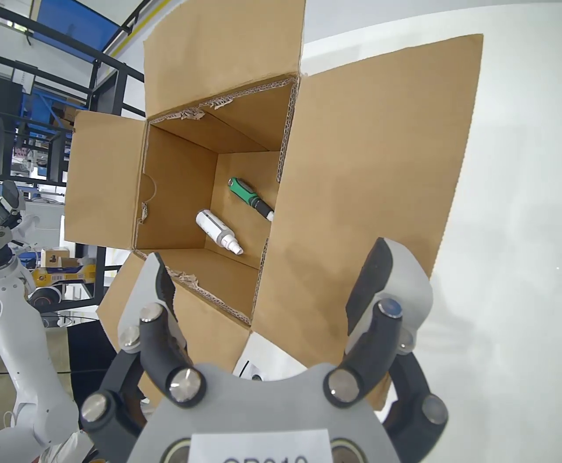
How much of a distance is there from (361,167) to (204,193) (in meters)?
0.388

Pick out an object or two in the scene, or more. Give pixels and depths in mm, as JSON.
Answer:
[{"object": "bottle", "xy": [218, 230], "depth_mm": 409}, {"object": "wrench", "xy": [250, 199], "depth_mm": 380}]

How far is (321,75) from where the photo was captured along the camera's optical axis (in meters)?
0.156

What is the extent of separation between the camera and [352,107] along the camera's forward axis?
143mm

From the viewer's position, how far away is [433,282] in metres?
0.244

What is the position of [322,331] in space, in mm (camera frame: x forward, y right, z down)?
(160, 35, 74)

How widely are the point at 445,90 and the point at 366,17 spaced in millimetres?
1248

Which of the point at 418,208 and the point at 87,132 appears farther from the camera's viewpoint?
the point at 87,132

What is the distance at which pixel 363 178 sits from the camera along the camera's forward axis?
0.462ft

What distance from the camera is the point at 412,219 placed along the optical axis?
123mm

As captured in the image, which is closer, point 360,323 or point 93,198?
point 360,323

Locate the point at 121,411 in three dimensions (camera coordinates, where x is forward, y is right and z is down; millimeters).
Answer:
(61, -46, 54)

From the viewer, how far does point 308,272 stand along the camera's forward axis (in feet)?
0.546

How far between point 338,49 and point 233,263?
401 mm

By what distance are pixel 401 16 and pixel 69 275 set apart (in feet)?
5.272

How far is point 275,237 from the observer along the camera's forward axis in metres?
0.185

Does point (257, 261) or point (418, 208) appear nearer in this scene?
point (418, 208)

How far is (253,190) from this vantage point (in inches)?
16.04
